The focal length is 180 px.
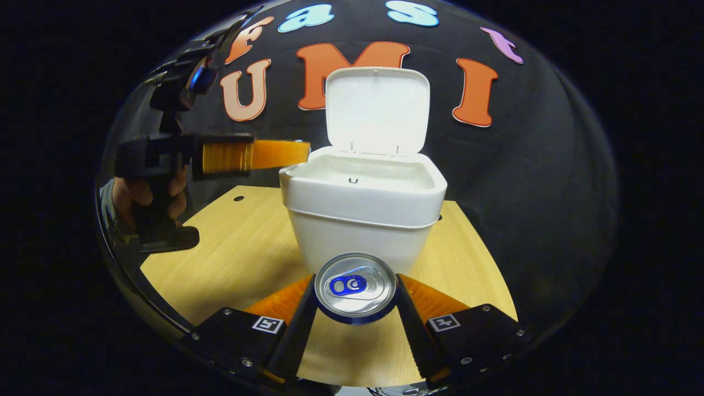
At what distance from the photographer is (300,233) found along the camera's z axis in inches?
8.97

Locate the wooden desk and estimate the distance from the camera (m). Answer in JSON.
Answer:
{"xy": [247, 253], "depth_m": 0.422}

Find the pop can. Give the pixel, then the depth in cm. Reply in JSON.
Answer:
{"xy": [355, 286], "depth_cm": 11.5}

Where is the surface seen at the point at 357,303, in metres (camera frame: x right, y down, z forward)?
(0.003, 0.081, 0.106)

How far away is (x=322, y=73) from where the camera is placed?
39.9cm

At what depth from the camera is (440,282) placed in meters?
0.341

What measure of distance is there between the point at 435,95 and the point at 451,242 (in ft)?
1.691

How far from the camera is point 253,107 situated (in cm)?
50.3

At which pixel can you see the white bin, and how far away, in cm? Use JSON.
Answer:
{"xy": [363, 209], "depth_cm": 18.2}

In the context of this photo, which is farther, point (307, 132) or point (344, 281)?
point (307, 132)

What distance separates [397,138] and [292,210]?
242 millimetres

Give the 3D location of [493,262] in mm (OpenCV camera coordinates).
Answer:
(411, 199, 365)

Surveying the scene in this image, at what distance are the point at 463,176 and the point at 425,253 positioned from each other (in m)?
0.369

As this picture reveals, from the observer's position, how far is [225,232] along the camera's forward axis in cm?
49.8

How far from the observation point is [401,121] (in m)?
0.285

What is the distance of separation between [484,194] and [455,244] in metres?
0.323

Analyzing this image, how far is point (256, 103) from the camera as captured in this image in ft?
1.610

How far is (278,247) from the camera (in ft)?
1.472

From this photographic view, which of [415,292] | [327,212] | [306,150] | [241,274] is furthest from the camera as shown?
[241,274]

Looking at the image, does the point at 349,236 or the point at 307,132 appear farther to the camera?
the point at 307,132
